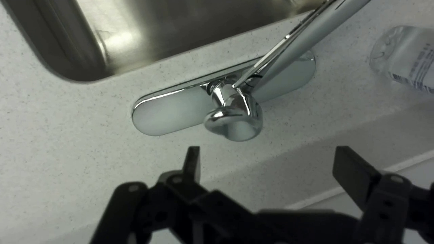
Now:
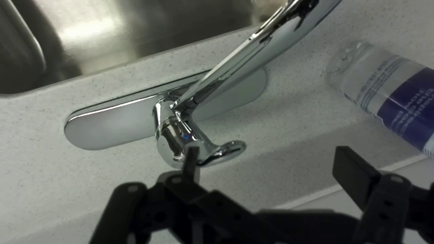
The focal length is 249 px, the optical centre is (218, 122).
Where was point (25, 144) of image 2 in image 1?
[96, 130]
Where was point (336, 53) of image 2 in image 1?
[380, 38]
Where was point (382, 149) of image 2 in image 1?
out of view
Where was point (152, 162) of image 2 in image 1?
[205, 151]
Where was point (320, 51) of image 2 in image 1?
[365, 37]
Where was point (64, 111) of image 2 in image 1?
[133, 97]
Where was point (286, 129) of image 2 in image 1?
[331, 118]
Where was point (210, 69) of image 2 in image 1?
[263, 54]
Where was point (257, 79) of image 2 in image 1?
[306, 64]
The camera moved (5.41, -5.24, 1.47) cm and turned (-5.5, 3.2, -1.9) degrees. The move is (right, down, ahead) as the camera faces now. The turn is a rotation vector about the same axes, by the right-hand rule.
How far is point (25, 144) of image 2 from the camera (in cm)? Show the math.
Same point in image 1: (96, 130)
Lens distortion: small
Corrected for the turn = (96, 130) rotated by (5.5, -3.2, 1.9) degrees = (78, 102)
Shift in x = 78 - 25 = 53 px
Pixels from centre = 78 - 218 = -140 px
Depth = (focal length × move right - pixels from centre × move ahead) / shift = (249 × 5.41 - (-140) × 1.47) / 53 = (1347.09 - (-205.8)) / 53 = 1552.89 / 53 = 29.3 cm
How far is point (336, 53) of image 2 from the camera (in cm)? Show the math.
Same point in image 1: (380, 38)
Lens distortion: small
Corrected for the turn = (380, 38) rotated by (5.5, -3.2, 1.9) degrees = (369, 19)
Shift in y = 19 - 53 = -34 px
Pixels from centre = 19 - 122 = -103 px
Depth = (focal length × move down - pixels from centre × move ahead) / shift = (249 × (-5.24) - (-103) × 1.47) / (-34) = (-1304.76 - (-151.41)) / (-34) = -1153.35 / (-34) = 33.9 cm
